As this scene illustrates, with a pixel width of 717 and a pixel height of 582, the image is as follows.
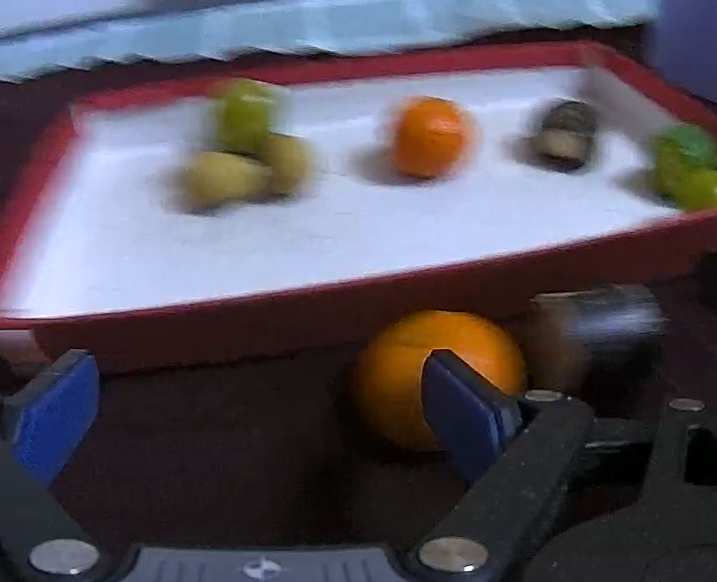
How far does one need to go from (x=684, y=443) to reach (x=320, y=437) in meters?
0.13

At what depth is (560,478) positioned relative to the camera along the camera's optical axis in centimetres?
8.3

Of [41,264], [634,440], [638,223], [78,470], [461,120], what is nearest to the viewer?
[634,440]

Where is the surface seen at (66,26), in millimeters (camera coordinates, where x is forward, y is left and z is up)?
(598, 297, 270)

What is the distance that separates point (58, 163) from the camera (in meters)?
0.29

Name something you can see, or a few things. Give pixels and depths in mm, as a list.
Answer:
- dark chunk [591, 331]: 188 mm
- loose orange [391, 376]: 184 mm

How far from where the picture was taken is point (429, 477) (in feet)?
0.61

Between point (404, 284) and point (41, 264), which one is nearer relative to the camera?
point (404, 284)

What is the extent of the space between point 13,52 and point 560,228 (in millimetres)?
535

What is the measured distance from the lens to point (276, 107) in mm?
292

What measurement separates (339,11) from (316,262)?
374 millimetres

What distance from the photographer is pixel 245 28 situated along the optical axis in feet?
1.76

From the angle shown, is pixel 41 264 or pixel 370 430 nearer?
pixel 370 430

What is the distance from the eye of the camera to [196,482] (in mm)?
186

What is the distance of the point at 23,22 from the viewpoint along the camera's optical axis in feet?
2.71

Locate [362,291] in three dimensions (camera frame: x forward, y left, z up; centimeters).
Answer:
(20.7, -0.1, 0.0)

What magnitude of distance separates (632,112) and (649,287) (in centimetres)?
14.9

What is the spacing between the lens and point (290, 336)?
0.22m
